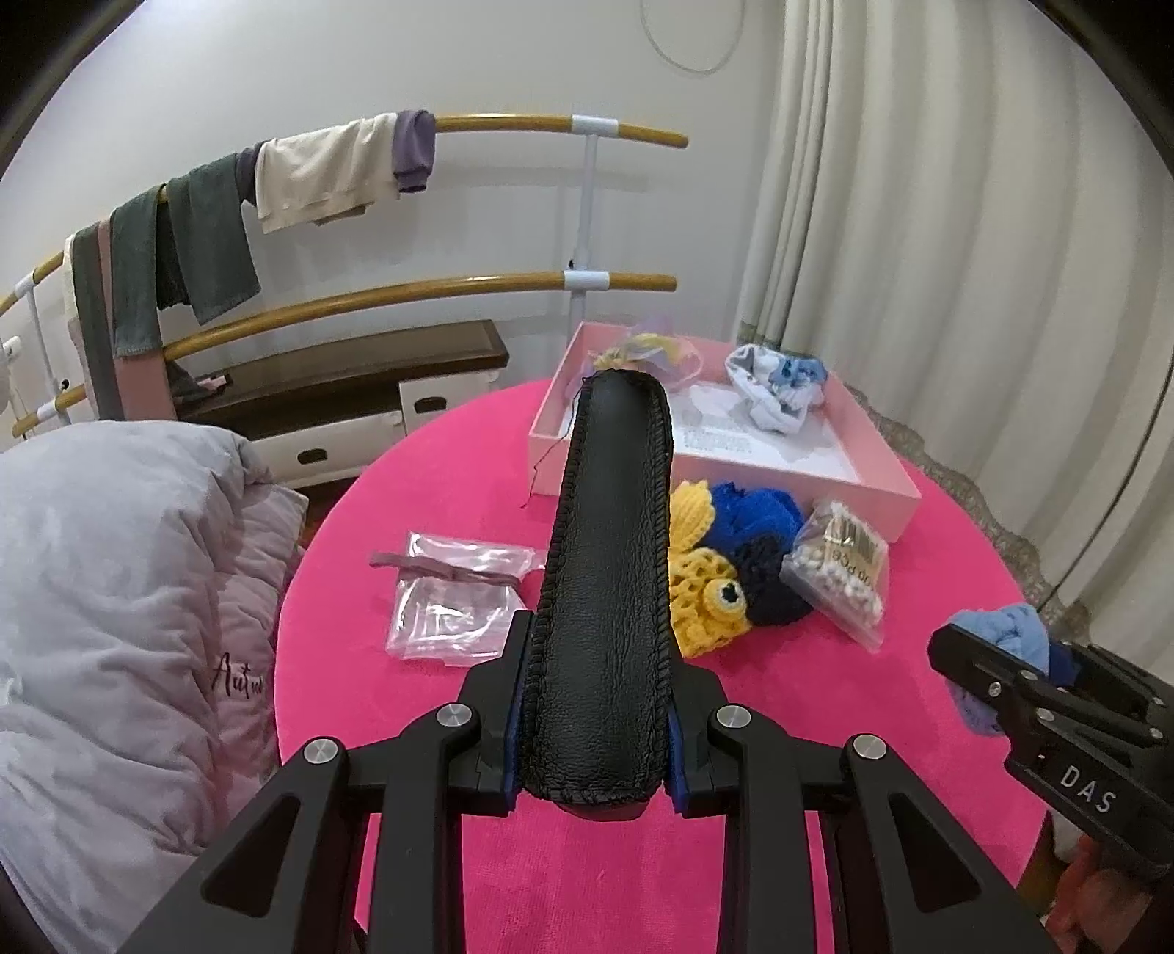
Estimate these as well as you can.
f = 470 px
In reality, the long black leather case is 28 millimeters wide.
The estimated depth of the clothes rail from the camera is 959 millimeters.
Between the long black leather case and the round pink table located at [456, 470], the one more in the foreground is the long black leather case.
